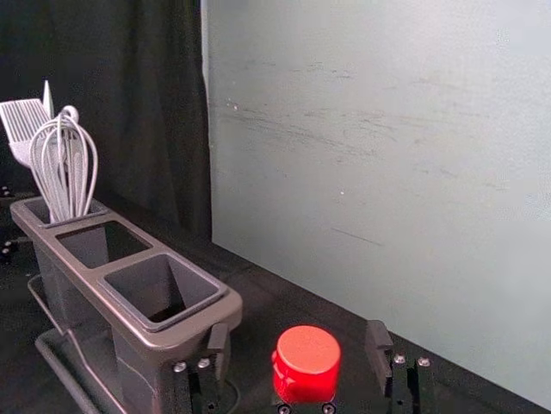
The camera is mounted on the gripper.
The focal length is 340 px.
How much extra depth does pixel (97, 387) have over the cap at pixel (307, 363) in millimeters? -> 154 mm
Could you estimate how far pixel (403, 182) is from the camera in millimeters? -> 659 mm
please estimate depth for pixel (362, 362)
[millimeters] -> 370 mm
